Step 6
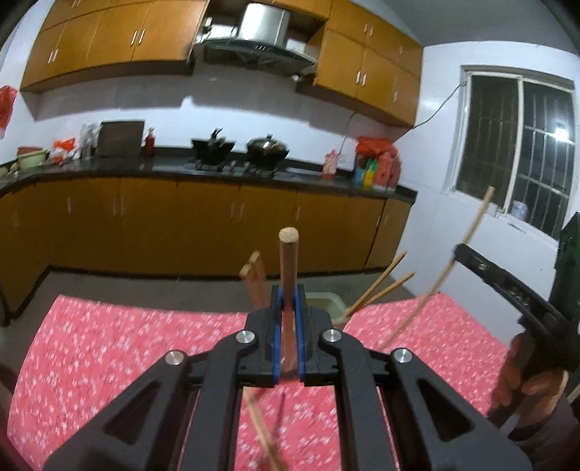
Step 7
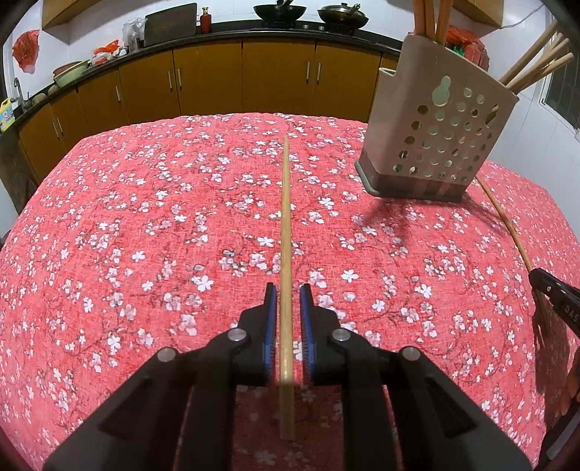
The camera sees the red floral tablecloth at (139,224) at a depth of fifteen centimetres.
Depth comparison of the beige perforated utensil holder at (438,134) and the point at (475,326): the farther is the beige perforated utensil holder at (438,134).
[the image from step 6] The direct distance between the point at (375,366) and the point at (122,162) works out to one hundred seventy centimetres.
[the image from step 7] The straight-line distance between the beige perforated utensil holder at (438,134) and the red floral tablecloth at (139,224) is twenty-five centimetres.
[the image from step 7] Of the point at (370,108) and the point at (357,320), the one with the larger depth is the point at (370,108).
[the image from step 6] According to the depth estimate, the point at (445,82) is one hundred thirty-seven centimetres from the camera.
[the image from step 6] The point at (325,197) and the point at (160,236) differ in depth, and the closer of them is the point at (160,236).
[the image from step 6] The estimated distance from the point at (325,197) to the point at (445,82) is one hundred sixty-four centimetres.
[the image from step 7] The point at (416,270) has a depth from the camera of fifteen centimetres.
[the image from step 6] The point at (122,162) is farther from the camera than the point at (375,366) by one hundred twelve centimetres.
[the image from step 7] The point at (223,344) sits seven centimetres from the camera.
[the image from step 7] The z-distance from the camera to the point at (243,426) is eight centimetres.
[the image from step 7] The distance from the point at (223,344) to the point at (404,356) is six centimetres.
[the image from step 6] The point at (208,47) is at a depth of one hundred three centimetres.
